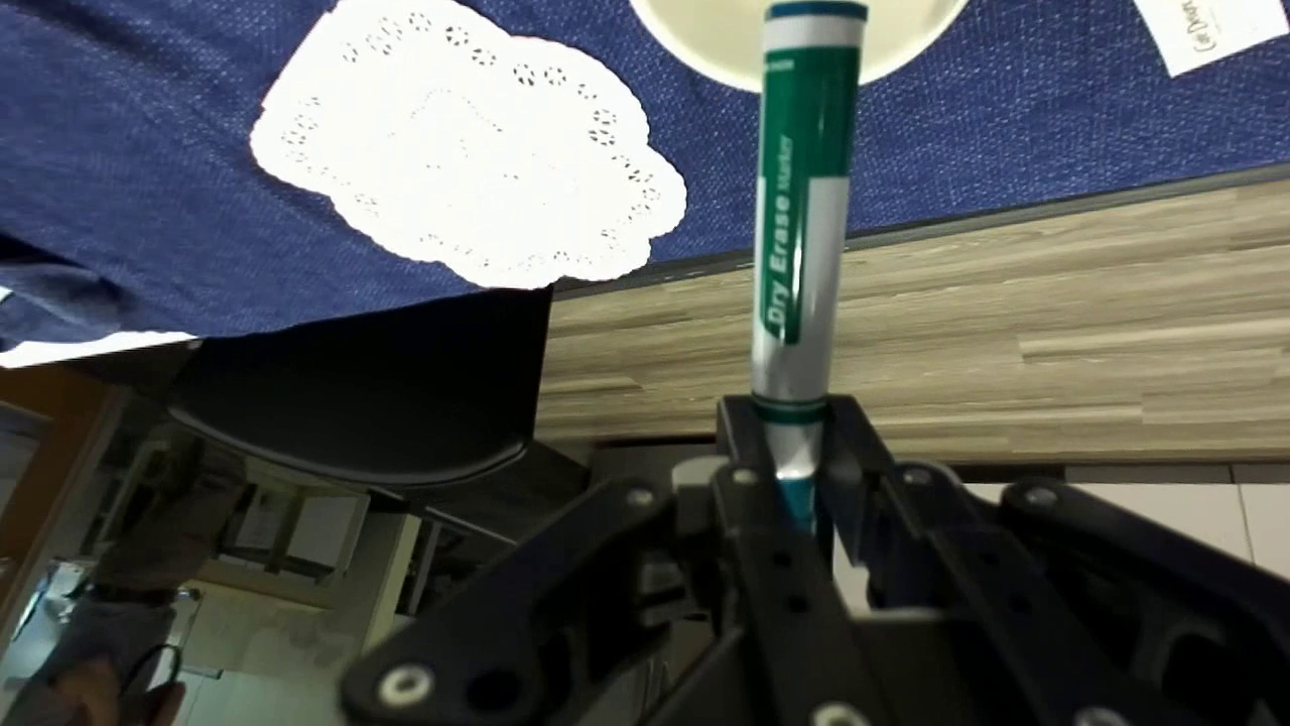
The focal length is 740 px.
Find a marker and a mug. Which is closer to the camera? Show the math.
Marker: pixel (802, 222), depth ≈ 13.8 cm
Mug: pixel (695, 41), depth ≈ 23.8 cm
Depths: 13.8 < 23.8
Answer: marker
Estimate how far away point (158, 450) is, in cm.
347.6
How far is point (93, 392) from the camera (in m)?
3.21
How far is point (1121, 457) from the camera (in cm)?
249.9
